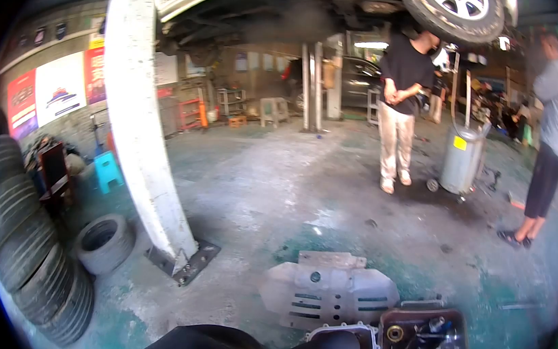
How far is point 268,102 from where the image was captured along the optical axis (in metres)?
3.664

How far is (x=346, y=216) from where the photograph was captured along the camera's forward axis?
1.457 metres

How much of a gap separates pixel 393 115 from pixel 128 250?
2.206 m

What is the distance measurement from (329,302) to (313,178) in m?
1.258

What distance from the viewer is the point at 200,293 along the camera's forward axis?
3.042ft

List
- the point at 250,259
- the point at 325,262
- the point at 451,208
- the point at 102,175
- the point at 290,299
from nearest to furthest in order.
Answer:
the point at 290,299
the point at 325,262
the point at 250,259
the point at 451,208
the point at 102,175

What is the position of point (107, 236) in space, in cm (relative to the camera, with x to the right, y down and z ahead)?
(-142.3, 48.6, 122.8)

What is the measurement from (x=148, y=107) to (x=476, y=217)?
7.853 ft

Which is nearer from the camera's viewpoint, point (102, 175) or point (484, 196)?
point (484, 196)

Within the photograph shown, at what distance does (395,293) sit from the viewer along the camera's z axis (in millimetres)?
781

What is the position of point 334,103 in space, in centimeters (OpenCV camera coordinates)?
(111.5, -146.4, 403.0)

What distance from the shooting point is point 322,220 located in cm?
143.7

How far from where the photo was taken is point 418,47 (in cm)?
109.7

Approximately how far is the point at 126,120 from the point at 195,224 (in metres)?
0.950

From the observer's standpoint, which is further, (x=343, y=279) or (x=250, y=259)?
(x=250, y=259)

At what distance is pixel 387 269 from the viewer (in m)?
0.971

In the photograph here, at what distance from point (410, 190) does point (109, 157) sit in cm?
335.6

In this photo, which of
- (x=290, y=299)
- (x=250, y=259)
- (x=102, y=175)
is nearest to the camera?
(x=290, y=299)

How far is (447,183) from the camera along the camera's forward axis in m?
1.470

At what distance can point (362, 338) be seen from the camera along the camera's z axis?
614 mm

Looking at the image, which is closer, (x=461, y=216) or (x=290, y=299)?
(x=290, y=299)

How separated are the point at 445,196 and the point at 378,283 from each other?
1.260 m

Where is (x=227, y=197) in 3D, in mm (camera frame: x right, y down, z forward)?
(-440, 193, 1754)
